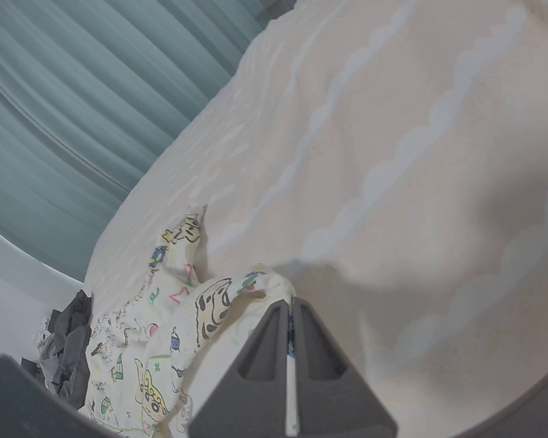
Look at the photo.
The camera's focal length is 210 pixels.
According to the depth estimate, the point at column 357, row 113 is 0.123 m from the camera.
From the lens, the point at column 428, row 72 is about 0.088 m away.
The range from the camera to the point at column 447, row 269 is 0.076 m.
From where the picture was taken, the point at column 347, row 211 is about 0.125 m away.
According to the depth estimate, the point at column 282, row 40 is 0.224 m from the camera.
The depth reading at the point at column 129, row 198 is 1.065 m.
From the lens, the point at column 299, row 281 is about 0.139 m away.
